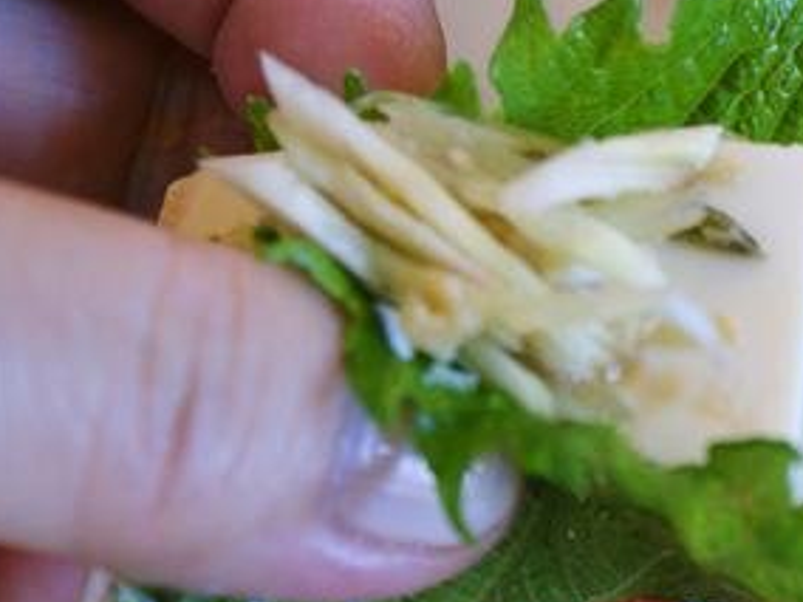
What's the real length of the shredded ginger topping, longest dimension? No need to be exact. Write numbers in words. three centimetres
